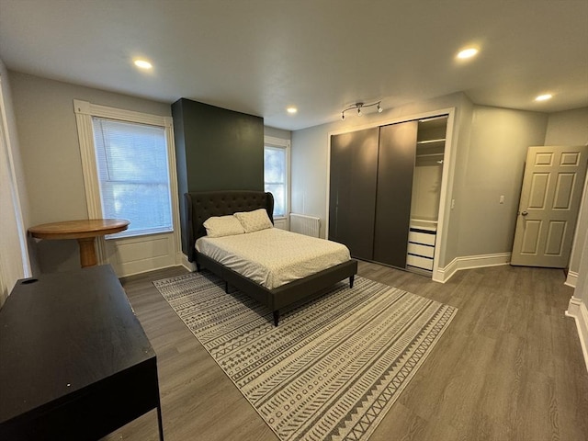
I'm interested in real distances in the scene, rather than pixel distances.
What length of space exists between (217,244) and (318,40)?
7.92ft

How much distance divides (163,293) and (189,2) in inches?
113

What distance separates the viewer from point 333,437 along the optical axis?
1294 millimetres

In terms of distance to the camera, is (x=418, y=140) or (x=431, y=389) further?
(x=418, y=140)

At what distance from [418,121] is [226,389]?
12.4 ft

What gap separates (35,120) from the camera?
260 cm

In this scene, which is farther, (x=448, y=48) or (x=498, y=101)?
(x=498, y=101)

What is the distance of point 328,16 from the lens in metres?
1.62

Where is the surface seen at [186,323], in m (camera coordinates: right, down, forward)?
(-1.07, 1.02, 2.30)

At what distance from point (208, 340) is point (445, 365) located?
6.42 ft

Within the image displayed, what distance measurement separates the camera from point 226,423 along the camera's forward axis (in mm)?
1373

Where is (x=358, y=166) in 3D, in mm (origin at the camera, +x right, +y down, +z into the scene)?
(1112, -923, 4008)

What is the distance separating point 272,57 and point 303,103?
132cm

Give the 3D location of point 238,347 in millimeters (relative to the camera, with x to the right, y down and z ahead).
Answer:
(-473, 1082, 1985)

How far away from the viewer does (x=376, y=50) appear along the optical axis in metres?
2.04

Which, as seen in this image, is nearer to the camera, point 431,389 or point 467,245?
point 431,389

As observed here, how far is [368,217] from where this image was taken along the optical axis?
13.0 ft

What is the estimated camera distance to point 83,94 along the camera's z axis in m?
2.85

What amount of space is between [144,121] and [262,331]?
322cm

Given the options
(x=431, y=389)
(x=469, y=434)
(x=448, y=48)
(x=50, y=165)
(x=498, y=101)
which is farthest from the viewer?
(x=498, y=101)

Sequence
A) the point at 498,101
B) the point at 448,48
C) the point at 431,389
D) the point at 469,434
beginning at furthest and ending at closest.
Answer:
the point at 498,101 → the point at 448,48 → the point at 431,389 → the point at 469,434

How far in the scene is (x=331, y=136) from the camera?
4.38m

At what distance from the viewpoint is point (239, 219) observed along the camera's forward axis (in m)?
3.77
